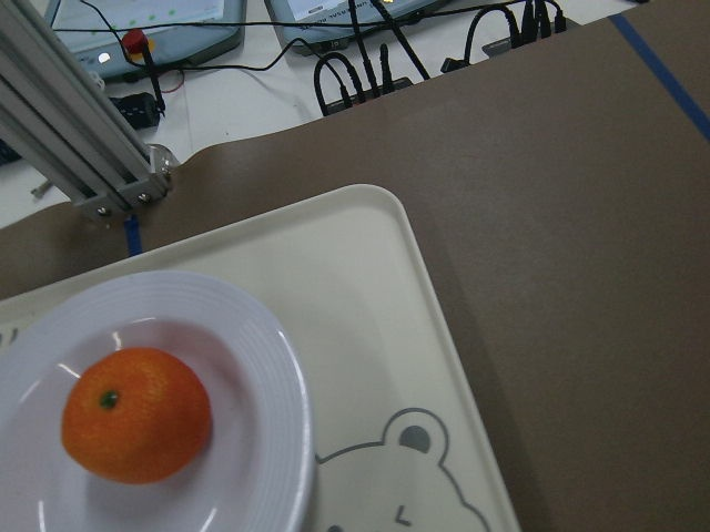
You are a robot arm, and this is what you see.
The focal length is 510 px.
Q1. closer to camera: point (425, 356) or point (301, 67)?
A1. Point (425, 356)

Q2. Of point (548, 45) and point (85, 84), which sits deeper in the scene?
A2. Point (548, 45)

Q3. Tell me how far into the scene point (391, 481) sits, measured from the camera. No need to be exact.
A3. 27 centimetres

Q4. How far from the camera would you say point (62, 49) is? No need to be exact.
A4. 30 centimetres

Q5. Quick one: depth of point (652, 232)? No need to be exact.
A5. 31 centimetres

